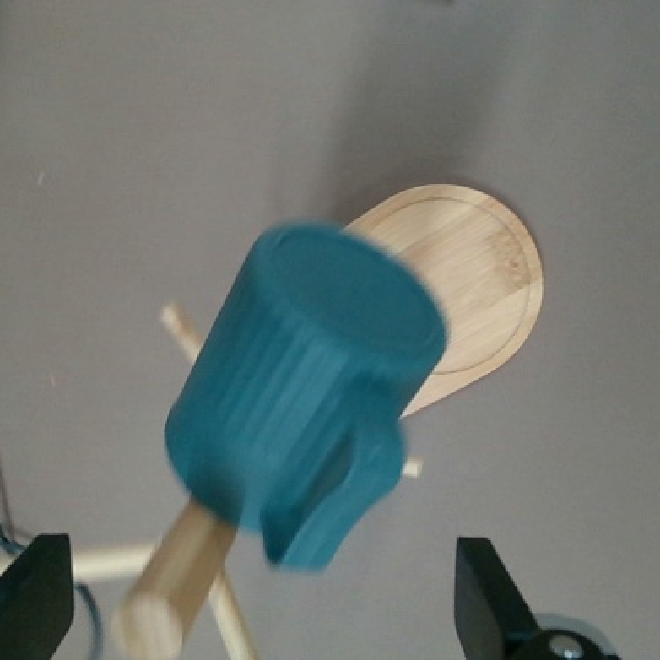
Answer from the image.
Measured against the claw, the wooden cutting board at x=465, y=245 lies right.
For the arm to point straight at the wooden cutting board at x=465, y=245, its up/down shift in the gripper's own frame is 9.4 centimetres up.
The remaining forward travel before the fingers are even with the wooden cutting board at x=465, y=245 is 28.0 centimetres.
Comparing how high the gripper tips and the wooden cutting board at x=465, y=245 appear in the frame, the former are lower.
